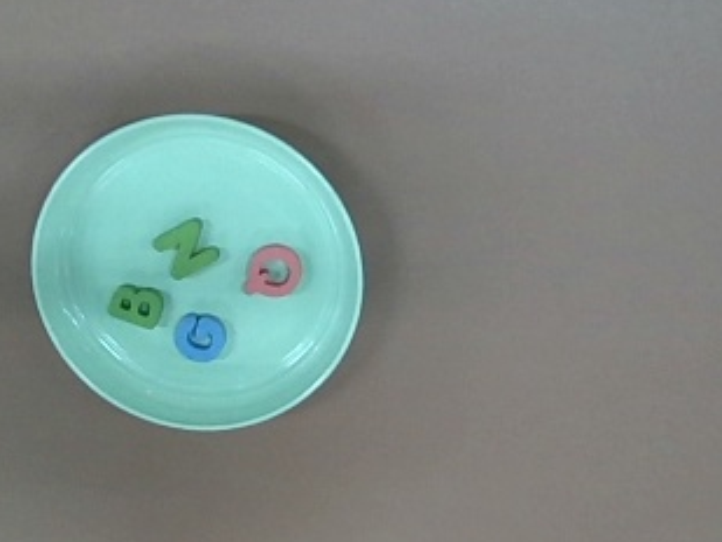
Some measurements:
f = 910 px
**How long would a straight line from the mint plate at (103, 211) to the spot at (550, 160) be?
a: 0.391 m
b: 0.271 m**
b

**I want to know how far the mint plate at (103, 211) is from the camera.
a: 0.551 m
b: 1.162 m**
a

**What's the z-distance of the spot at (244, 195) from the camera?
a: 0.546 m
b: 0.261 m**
a

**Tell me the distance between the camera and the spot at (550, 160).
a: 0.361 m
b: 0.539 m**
b

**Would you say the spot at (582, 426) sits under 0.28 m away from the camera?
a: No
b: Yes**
a

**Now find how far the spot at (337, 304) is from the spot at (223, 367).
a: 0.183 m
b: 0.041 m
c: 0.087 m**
c

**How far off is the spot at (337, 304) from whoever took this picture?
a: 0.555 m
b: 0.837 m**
a

